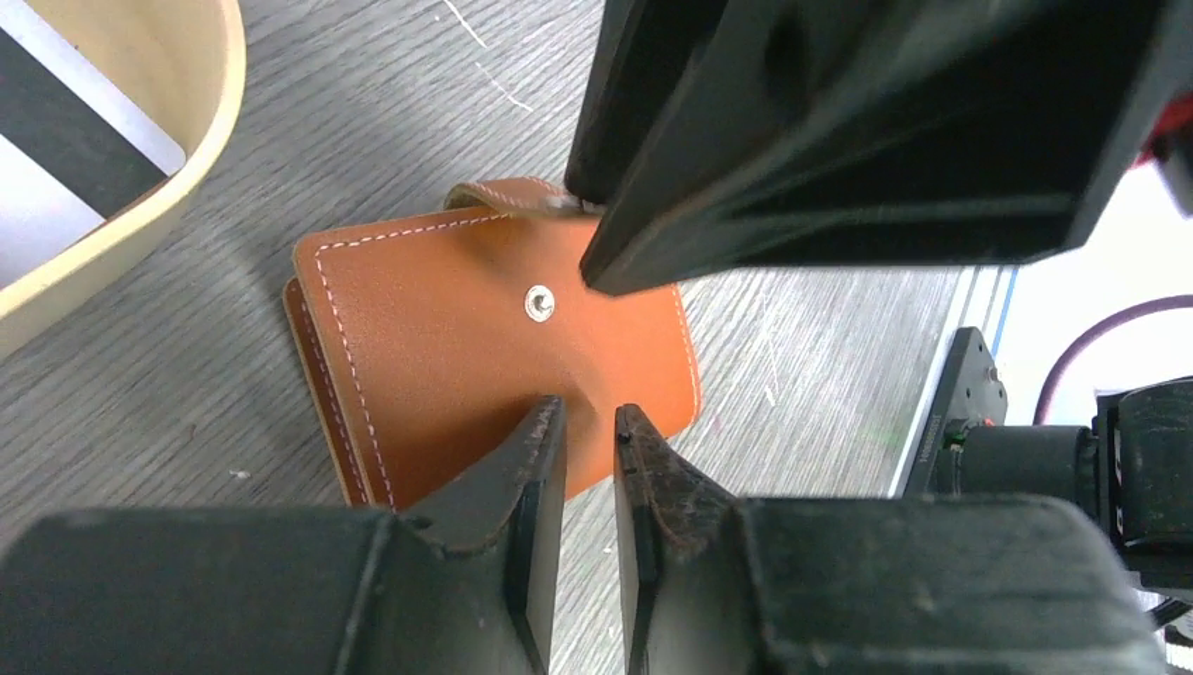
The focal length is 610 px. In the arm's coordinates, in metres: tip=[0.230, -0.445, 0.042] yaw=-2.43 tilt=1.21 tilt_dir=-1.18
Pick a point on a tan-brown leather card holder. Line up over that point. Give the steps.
Tan-brown leather card holder: at (449, 319)
Spot straight below the gripper: (574, 415)
Offset right in the picture ≈ -0.037 m
Offset up in the picture ≈ 0.018 m
Picture right, in the arm's axes = (cos(yaw), sin(yaw)) = (cos(-2.43), sin(-2.43)) = (-0.757, -0.653)
Picture up, in the arm's axes = (-sin(yaw), cos(yaw)) = (0.653, -0.757)
Move = offset right · picture right + offset up · picture up = -0.037 · (-0.757, -0.653) + 0.018 · (0.653, -0.757) = (0.040, 0.011) m
Goal = tip + move = (0.230, -0.445) + (0.040, 0.011) = (0.270, -0.434) m
Distance to move = √(0.040² + 0.011²) = 0.041 m
Lined up to begin with (within 0.02 m)? 0.041 ≥ 0.02, so no
